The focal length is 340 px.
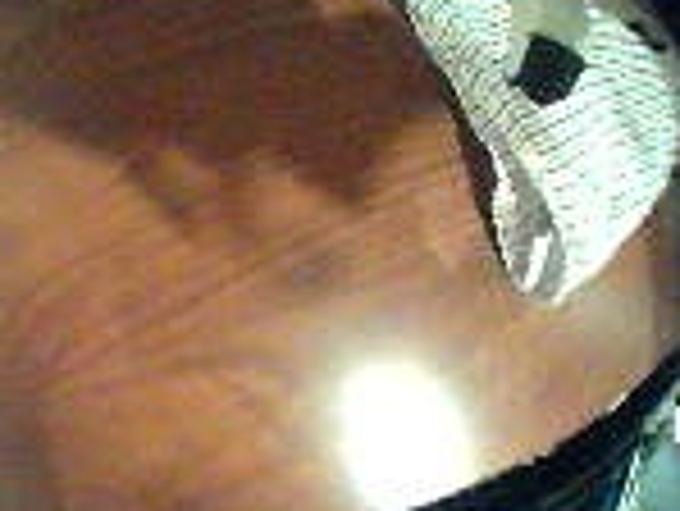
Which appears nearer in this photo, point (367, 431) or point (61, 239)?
point (61, 239)

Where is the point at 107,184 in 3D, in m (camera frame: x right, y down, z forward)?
(-0.080, -0.031, 0.108)

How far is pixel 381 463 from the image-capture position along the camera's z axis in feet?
0.482

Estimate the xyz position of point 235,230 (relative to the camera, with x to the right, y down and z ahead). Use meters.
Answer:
(-0.036, -0.010, 0.122)

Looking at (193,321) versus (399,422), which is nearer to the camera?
(193,321)

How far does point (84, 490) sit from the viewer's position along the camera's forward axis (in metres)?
0.105

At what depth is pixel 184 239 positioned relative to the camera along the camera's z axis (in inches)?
4.61

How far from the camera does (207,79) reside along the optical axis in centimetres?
11.8

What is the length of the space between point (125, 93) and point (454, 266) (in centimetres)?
14.0

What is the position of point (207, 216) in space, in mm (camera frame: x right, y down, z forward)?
(-45, -15, 119)

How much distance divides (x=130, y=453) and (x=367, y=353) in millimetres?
113

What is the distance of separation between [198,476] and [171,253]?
101 millimetres

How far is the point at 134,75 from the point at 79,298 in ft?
0.297

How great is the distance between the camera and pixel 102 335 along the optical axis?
10.8 centimetres

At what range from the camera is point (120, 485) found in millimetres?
111

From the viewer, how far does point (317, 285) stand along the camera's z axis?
132mm

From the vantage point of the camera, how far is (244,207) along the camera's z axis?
123 millimetres

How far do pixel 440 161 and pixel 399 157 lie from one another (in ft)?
0.059

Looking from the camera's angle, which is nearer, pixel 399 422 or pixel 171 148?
pixel 171 148

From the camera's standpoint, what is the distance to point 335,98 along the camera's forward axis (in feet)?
0.432

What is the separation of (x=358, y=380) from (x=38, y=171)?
0.153 metres
